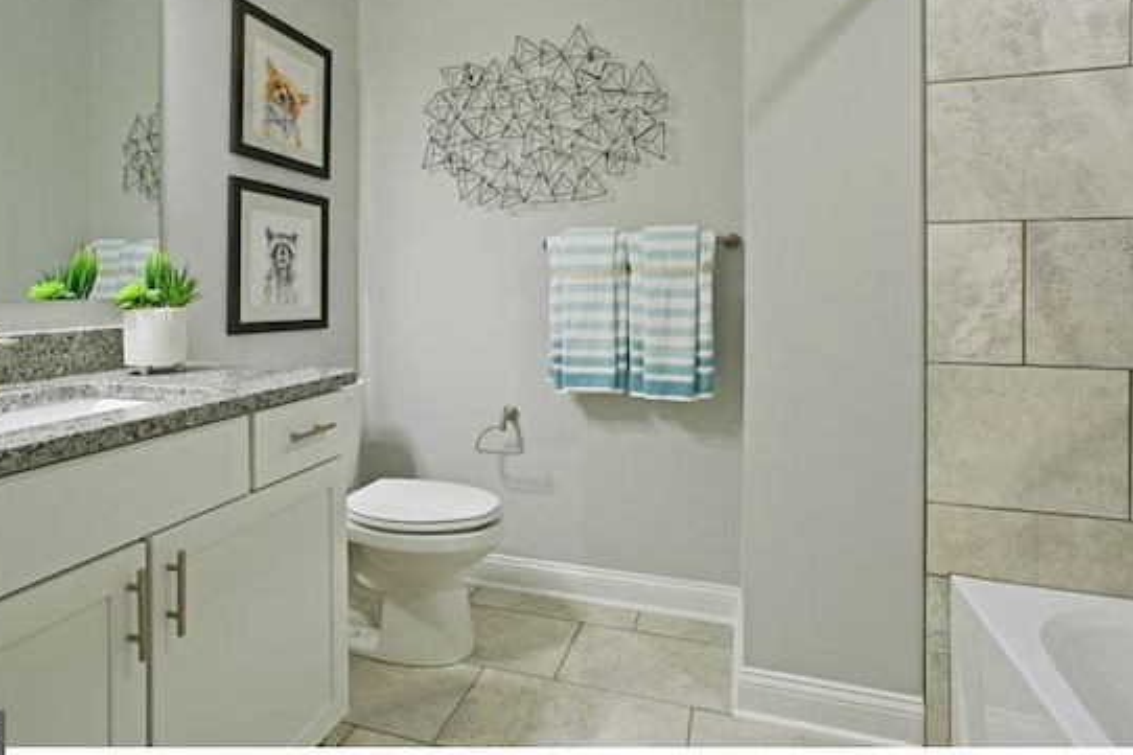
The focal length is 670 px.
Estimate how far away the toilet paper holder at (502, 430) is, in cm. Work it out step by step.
Endpoints: (473, 443), (524, 443)
True span: about 19.5 cm
Span in pixels = 524 - 473 = 51 px
Depth = focal length * true span / span in pixels = 670 * 19.5 / 51 = 256.2 cm
